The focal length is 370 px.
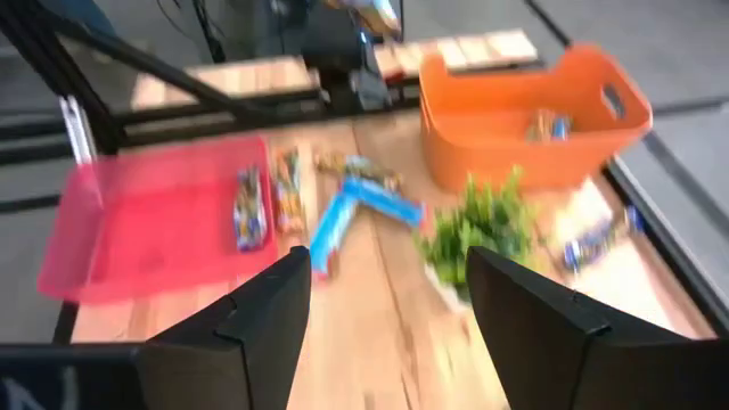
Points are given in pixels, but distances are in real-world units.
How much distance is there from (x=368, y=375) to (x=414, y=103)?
430mm

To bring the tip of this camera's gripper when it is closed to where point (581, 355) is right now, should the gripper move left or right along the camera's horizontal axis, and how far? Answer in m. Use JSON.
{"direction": "right", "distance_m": 0.026}

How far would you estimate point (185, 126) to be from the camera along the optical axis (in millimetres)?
593

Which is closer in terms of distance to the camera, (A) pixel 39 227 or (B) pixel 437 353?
(B) pixel 437 353

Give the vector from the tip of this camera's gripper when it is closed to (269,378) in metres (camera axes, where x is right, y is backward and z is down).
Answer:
(-0.029, 0.038, 0.016)

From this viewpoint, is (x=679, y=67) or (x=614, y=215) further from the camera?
(x=679, y=67)

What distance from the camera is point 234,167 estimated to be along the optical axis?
0.54 meters

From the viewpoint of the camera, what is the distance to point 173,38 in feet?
5.92

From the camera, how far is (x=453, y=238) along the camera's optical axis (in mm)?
344

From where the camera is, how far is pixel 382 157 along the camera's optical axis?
569 millimetres

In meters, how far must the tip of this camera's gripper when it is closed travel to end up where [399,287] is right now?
0.35

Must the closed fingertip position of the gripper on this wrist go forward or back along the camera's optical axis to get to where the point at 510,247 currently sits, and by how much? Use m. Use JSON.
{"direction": "forward", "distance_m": 0.224}

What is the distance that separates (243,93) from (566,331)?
0.67 m

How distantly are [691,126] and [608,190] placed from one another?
1.78 meters

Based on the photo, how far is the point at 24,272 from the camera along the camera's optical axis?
4.360 feet

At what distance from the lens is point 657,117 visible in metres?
1.80

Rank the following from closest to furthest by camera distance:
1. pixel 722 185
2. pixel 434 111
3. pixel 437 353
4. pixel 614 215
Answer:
pixel 437 353, pixel 614 215, pixel 434 111, pixel 722 185

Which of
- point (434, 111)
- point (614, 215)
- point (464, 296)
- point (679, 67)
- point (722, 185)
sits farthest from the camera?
point (679, 67)

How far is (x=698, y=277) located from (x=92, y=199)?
2.518 feet

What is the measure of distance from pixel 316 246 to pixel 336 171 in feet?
0.45

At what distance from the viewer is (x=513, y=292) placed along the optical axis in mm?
80

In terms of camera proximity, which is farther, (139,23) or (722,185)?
(139,23)

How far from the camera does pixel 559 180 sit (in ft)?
1.70

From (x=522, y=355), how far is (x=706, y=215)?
195.2 cm

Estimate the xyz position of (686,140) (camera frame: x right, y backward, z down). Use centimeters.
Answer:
(152.0, -171.8, -28.4)

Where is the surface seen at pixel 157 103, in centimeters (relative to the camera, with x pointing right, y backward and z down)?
(-35.0, -63.0, -16.8)

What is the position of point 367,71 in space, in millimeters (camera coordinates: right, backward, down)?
(8, -617, -217)
